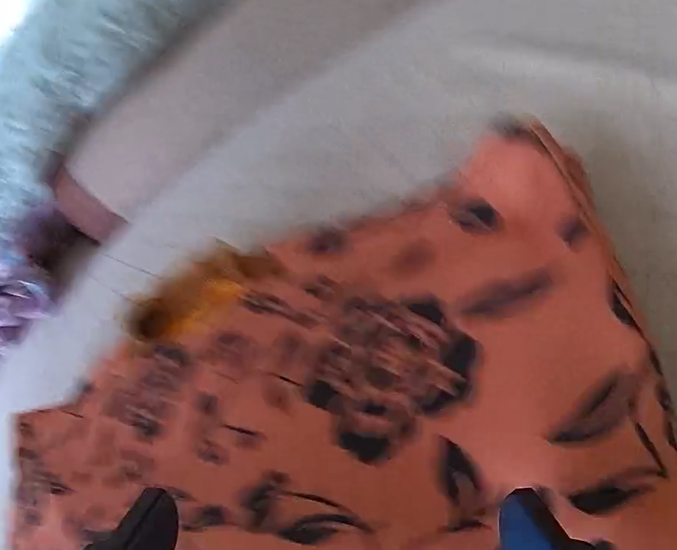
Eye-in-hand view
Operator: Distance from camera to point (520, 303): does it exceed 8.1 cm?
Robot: yes
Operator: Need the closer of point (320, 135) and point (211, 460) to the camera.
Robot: point (211, 460)
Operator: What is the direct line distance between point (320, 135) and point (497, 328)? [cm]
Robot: 30.2 cm
